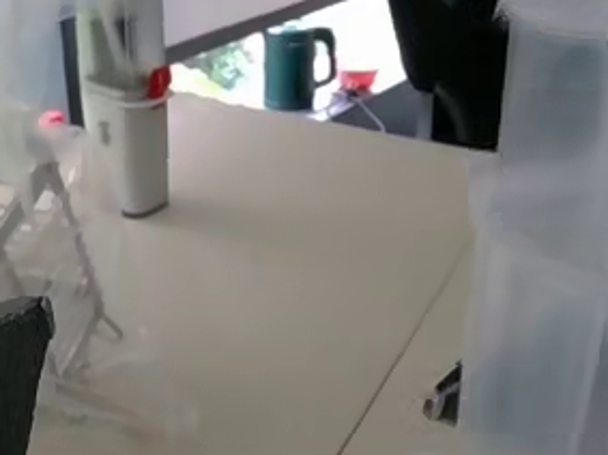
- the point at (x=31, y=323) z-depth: 9 centimeters
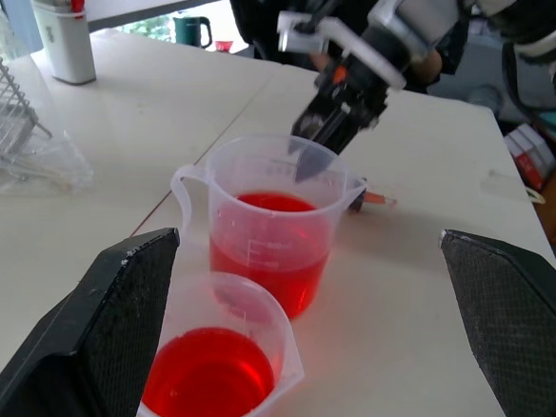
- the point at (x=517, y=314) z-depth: 7 centimeters
